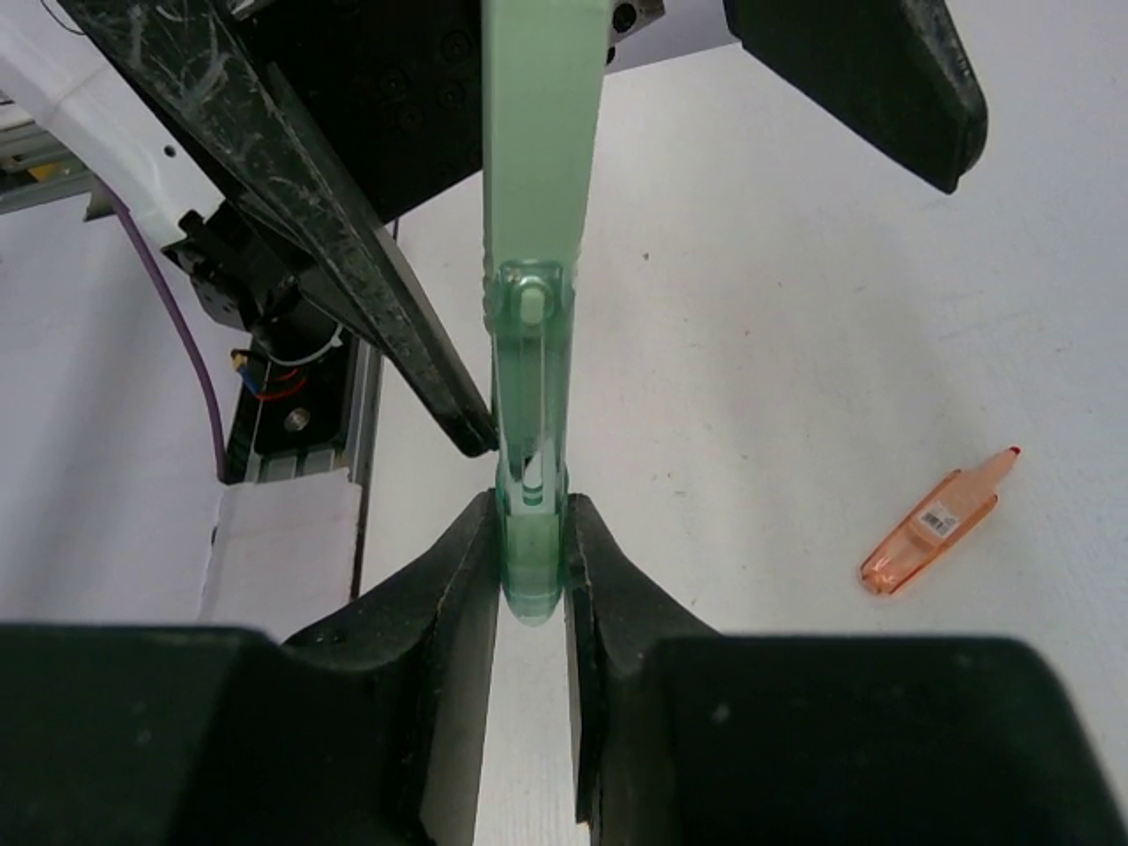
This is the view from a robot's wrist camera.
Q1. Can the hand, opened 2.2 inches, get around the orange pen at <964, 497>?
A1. yep

